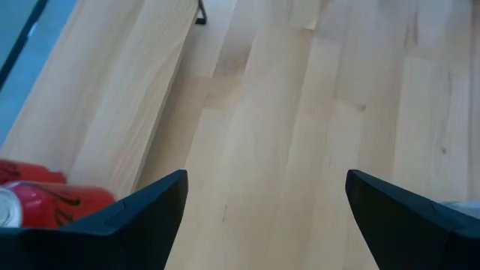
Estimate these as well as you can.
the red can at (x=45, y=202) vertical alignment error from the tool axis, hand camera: 6.0cm down
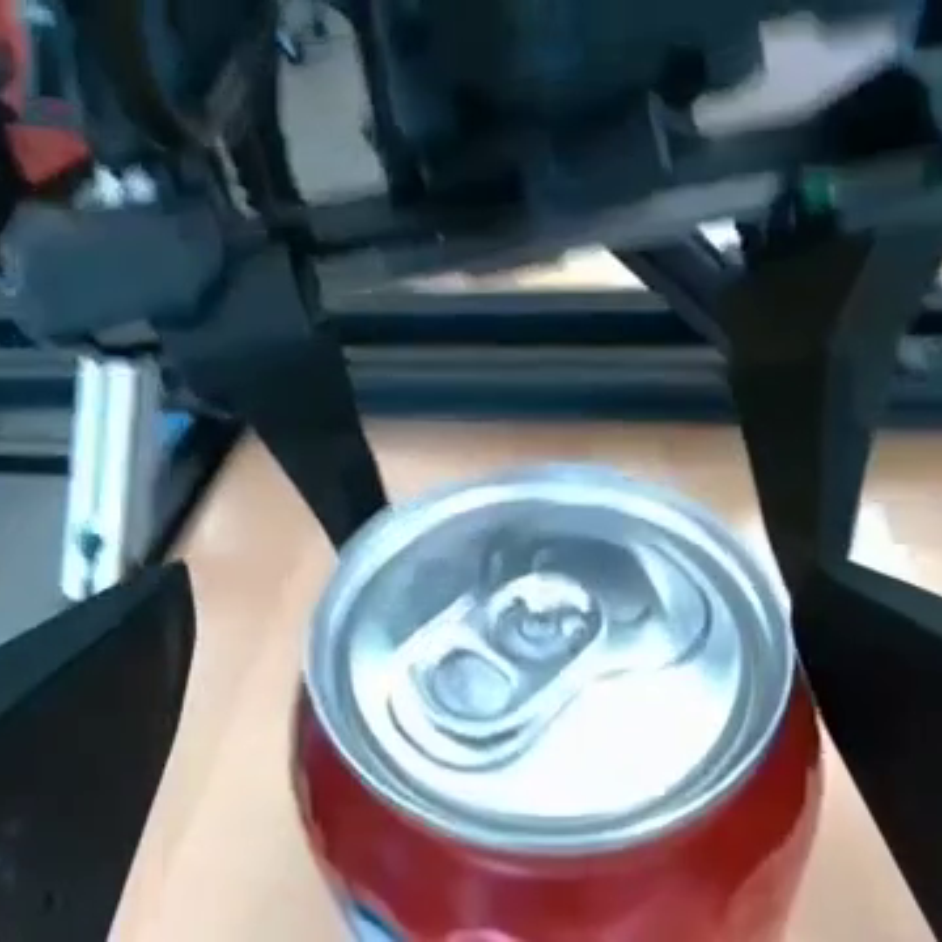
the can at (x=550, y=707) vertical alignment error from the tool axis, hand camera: 0.5cm down
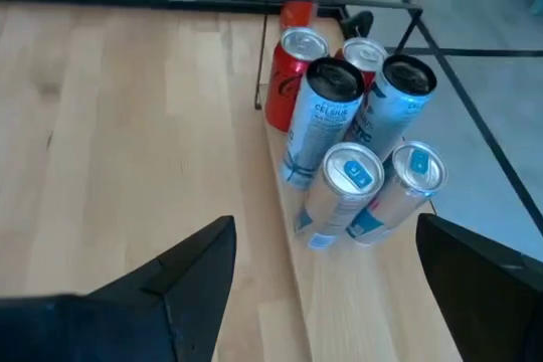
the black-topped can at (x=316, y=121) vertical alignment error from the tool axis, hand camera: 0.2cm up
